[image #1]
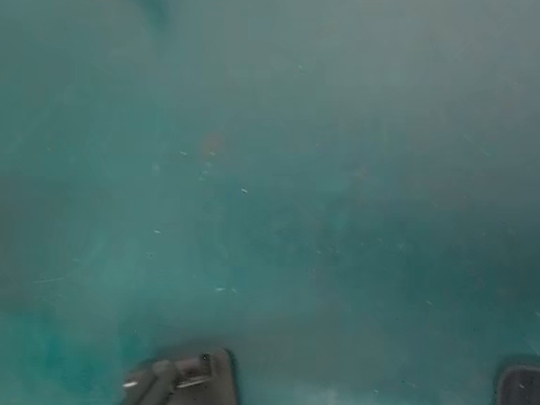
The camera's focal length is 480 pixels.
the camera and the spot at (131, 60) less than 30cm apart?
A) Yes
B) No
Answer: B
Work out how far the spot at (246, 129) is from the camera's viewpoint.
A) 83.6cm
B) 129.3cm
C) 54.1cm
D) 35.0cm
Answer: D
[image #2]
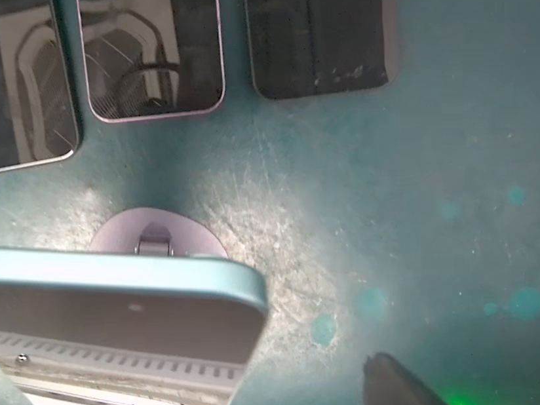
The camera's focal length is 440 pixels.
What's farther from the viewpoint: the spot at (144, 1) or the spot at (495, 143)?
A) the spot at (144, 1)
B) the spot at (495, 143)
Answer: B
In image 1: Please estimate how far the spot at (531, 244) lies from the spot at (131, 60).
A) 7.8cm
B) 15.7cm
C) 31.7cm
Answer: C
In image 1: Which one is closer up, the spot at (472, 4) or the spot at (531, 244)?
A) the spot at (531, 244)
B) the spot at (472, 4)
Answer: A
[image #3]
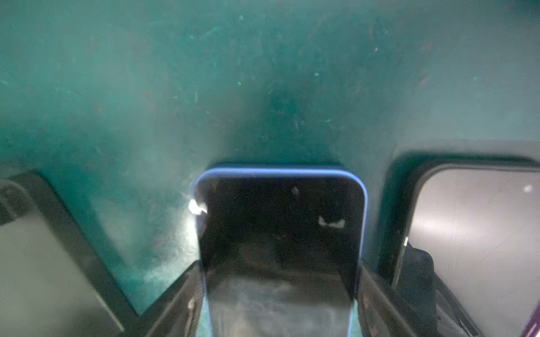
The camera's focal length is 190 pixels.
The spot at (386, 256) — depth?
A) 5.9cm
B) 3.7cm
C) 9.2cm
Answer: C
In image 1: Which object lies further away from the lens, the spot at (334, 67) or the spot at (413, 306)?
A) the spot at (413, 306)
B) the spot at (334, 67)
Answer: B
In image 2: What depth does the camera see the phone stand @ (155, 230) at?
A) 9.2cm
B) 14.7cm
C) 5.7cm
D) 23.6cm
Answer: D
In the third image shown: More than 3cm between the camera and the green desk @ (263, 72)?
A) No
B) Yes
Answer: B
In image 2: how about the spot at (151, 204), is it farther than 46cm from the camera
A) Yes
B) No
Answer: B
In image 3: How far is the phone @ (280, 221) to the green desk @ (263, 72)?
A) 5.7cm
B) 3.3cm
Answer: A
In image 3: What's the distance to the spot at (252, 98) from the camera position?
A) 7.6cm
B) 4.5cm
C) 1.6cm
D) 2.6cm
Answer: A
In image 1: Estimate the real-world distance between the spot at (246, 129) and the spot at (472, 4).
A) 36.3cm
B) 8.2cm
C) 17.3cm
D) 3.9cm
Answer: C
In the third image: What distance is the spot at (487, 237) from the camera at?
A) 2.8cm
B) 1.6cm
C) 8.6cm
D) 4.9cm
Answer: C
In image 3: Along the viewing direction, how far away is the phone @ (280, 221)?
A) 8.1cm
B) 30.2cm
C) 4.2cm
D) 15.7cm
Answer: A
